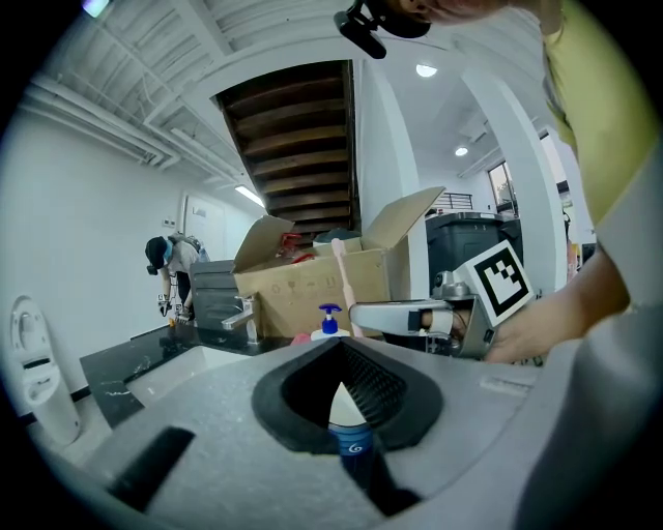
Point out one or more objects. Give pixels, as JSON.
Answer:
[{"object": "person", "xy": [171, 270]}, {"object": "cup", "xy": [348, 419]}]

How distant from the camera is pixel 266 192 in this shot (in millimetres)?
1810

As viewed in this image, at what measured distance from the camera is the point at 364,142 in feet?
4.622

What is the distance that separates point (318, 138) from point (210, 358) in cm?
186.5

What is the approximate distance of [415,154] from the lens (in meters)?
4.141

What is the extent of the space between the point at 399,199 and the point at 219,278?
1059 mm

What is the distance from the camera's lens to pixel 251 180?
1.630 m

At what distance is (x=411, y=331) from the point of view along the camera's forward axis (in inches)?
5.33

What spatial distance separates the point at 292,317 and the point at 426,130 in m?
5.143

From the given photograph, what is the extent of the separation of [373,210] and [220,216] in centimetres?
279.3

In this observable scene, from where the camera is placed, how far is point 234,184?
2.303 metres

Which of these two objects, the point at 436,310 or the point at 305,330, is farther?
the point at 305,330

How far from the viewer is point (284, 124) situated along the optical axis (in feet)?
4.078

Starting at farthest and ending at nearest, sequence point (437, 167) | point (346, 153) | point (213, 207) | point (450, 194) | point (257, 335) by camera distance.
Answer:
point (450, 194) → point (437, 167) → point (213, 207) → point (346, 153) → point (257, 335)

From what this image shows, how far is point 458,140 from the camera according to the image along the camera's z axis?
314.8cm

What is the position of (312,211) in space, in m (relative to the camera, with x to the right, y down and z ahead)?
(-0.341, -0.751, 2.221)

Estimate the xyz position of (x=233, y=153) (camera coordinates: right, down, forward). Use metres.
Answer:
(-1.494, -1.602, 1.780)

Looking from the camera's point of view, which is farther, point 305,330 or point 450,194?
point 450,194
